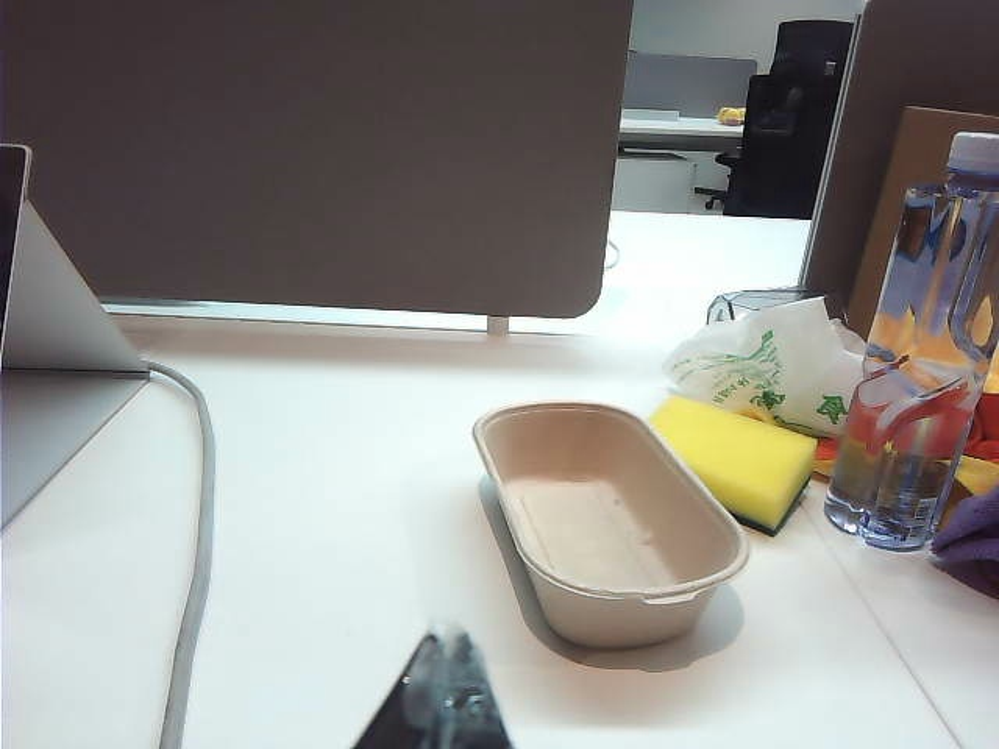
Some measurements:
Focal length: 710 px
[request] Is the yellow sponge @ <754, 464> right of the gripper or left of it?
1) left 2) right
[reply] 2
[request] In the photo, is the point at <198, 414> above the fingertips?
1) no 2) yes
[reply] 2
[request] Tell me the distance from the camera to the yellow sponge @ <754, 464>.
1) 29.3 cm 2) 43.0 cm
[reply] 2
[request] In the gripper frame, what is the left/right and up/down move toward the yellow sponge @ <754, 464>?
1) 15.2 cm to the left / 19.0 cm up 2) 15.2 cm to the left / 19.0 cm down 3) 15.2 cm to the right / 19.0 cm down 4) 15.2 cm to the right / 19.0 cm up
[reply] 3
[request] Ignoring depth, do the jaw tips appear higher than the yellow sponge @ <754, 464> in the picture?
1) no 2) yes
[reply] 1
